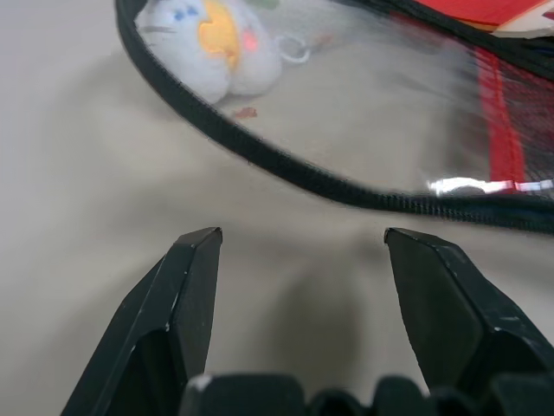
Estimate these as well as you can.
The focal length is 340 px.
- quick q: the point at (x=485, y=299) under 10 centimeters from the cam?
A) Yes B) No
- A
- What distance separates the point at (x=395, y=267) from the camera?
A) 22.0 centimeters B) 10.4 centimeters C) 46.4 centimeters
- B
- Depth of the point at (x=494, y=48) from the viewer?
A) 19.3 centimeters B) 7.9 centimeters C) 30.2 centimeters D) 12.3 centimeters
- A
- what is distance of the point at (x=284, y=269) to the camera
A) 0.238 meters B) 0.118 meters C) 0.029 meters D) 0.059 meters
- B
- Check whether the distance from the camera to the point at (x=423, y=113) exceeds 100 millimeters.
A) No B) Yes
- B
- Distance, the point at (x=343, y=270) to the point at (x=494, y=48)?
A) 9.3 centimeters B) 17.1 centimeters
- B
